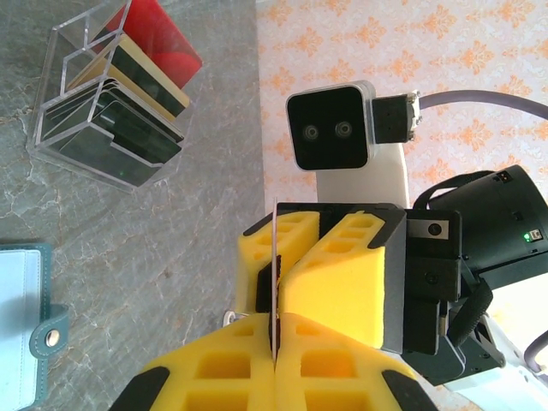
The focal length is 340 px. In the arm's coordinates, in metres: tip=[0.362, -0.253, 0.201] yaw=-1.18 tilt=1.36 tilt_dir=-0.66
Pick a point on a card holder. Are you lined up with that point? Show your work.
Card holder: at (32, 323)
Where the gripper would land, going straight down: left of the picture
Error right in the picture ~ 0.073 m
Error up in the picture ~ -0.029 m
Picture right, in the arm's axes = (cos(yaw), sin(yaw)) = (cos(-1.18), sin(-1.18)) = (0.381, -0.925)
Picture up, in the arm's axes = (-sin(yaw), cos(yaw)) = (0.925, 0.381)
Move = error right * picture right + error up * picture up = 0.073 * (0.381, -0.925) + (-0.029) * (0.925, 0.381) = (0.001, -0.079) m
New position = tip + move = (0.362, -0.253) + (0.001, -0.079) = (0.363, -0.332) m
Length of the move = sqrt(0.001**2 + (-0.079)**2) = 0.079 m
Lined up (within 0.02 m)? 0.079 >= 0.02, so no
